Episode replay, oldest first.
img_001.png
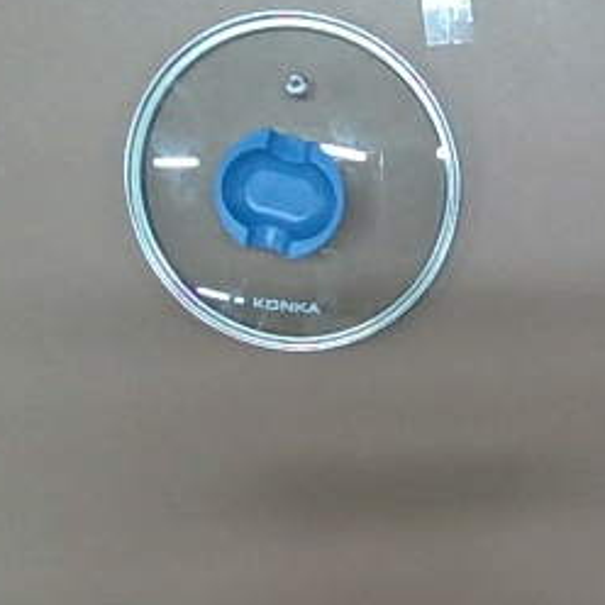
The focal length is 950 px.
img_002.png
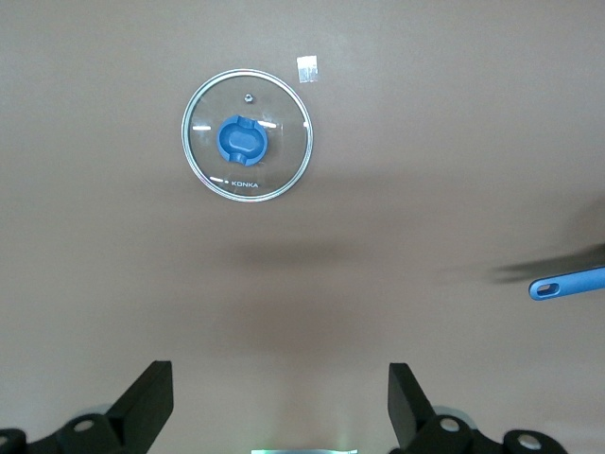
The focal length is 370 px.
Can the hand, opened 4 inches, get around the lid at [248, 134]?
No.

